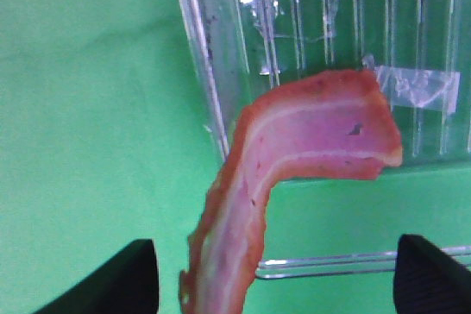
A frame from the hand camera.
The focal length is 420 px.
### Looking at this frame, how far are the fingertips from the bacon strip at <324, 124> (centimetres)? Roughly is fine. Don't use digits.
Seven centimetres

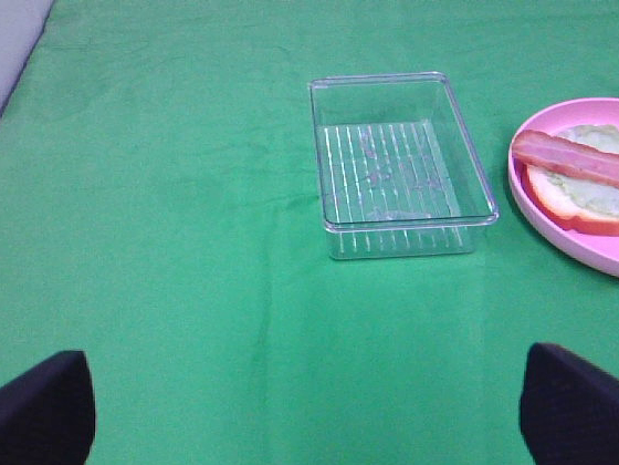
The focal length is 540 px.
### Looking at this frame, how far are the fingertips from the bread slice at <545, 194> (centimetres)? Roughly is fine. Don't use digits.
Forty centimetres

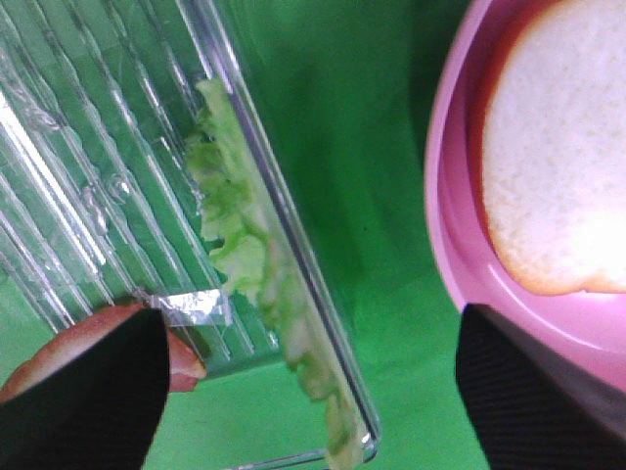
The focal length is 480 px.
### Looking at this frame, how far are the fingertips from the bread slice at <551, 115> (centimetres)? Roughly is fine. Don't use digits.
Nine centimetres

